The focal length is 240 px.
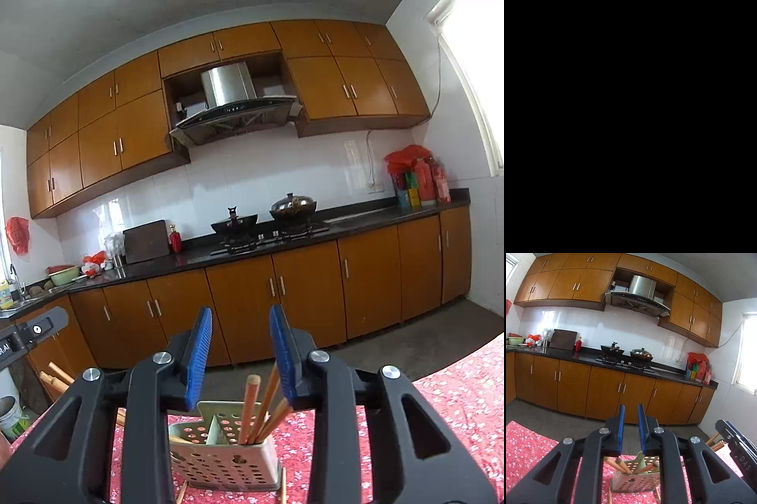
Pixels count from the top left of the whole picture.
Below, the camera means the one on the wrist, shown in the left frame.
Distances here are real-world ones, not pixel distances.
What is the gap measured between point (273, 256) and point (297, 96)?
1.11 m

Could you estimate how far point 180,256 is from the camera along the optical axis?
5.367 ft

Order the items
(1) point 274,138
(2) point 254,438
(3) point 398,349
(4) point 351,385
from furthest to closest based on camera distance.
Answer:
(1) point 274,138
(3) point 398,349
(2) point 254,438
(4) point 351,385

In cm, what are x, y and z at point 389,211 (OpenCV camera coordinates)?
(100.6, -29.2, 153.5)

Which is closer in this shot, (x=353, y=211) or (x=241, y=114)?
(x=241, y=114)

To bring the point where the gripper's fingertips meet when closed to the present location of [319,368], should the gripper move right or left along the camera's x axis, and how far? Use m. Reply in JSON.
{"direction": "right", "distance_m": 0.028}

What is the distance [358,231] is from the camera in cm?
127.6

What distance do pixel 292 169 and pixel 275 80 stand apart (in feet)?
2.73

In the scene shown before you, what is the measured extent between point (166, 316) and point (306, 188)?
138.1 cm

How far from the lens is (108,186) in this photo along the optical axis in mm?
1664

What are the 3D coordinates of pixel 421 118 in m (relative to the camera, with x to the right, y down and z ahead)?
(1.390, -1.079, 1.351)

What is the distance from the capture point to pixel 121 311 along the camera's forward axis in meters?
1.41

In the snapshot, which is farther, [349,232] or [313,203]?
[313,203]

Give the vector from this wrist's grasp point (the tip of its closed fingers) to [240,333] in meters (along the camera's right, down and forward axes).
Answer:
(-0.060, 0.458, 1.274)

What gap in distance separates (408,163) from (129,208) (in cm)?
235.4

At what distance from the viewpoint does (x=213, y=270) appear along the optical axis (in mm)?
1341

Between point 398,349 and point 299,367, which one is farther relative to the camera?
point 398,349

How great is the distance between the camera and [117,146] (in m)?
1.43

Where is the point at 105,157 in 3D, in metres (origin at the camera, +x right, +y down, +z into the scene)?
(-1.079, -0.711, 1.444)

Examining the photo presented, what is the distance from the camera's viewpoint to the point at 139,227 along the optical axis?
184.0cm

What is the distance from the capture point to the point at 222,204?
1843mm

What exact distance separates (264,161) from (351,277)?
1085mm

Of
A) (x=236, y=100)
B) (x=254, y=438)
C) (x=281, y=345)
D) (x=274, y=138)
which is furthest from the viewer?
(x=274, y=138)

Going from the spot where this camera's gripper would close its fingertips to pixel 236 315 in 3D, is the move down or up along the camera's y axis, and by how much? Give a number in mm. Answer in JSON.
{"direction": "down", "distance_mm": 340}

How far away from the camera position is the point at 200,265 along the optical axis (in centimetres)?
133.9

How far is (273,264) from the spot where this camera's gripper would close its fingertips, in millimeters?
1201

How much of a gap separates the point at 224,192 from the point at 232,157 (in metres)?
0.29
